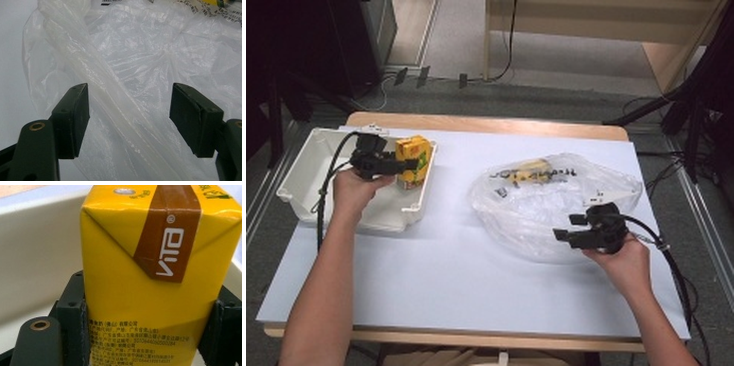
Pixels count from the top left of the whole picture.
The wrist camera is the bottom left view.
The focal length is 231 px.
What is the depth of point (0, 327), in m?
0.15
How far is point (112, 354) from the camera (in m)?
0.09
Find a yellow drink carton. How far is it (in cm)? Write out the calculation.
Position in the image: (152, 278)
Opposite edges: (84, 285), (222, 285)
Apparent size = 222 - 84 = 138 px
True size ~ 4.4 cm
Distance from the camera = focal length * true size / apparent size = 231 * 4.4 / 138 = 7.4 cm
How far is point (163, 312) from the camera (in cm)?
7.8
